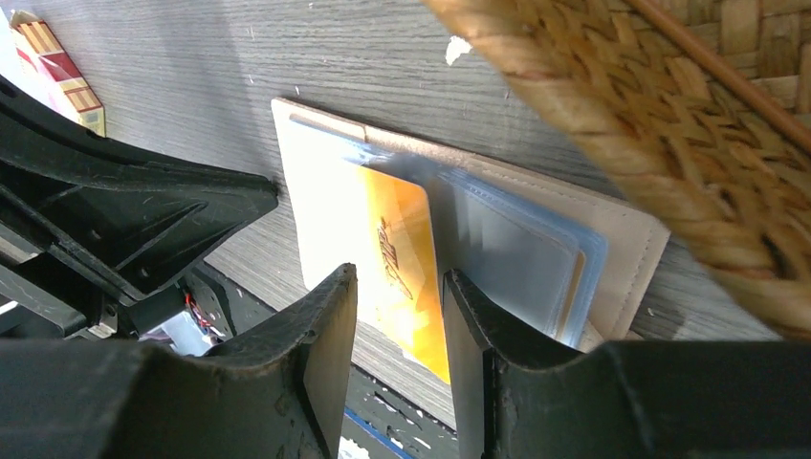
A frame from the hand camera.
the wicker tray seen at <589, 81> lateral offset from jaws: 0.024 m right
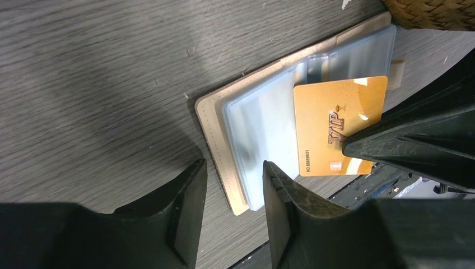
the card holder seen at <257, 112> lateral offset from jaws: 0.016 m right
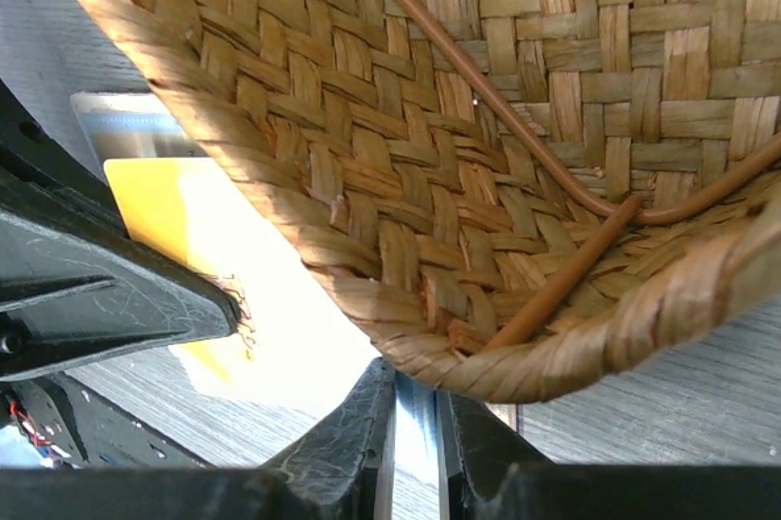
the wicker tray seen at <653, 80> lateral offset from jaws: 0.040 m right
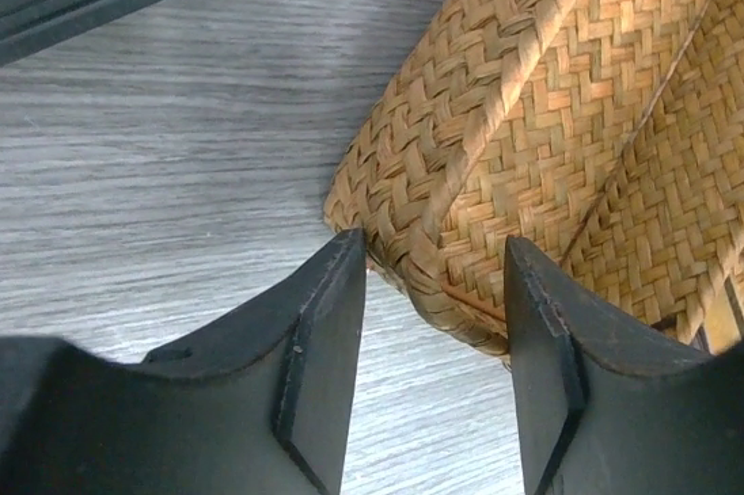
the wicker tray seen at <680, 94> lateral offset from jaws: 0.092 m right
